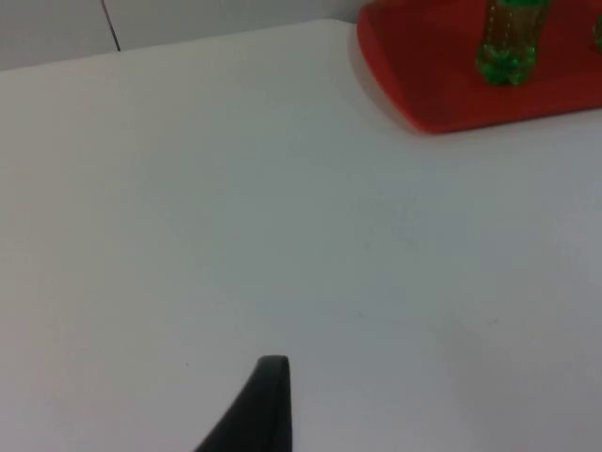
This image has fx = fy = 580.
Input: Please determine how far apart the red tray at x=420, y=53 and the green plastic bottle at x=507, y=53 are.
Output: about 11.3 centimetres
